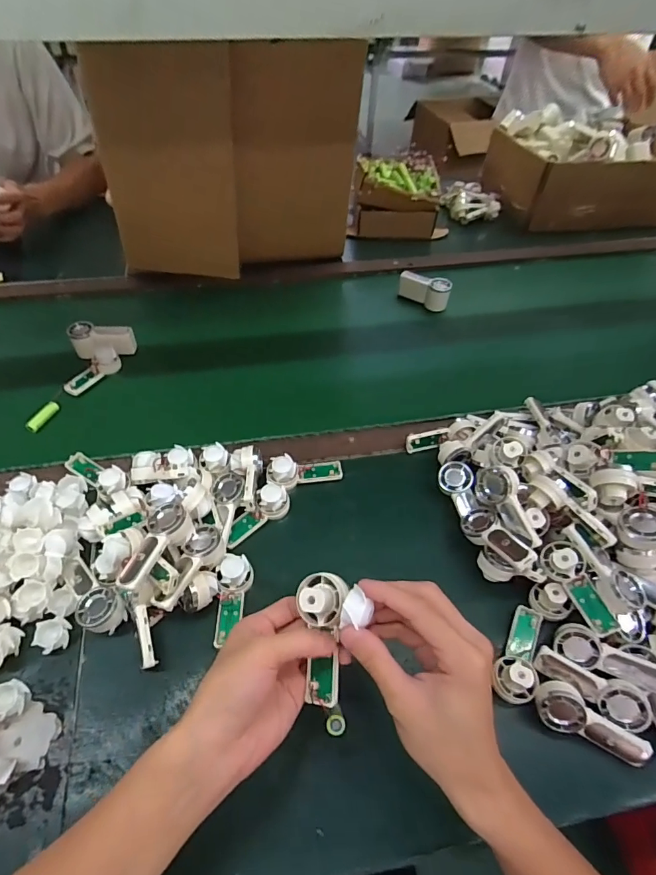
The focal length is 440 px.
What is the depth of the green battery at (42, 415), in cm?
61.4
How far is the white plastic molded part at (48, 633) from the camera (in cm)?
43.0
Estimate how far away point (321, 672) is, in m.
0.32
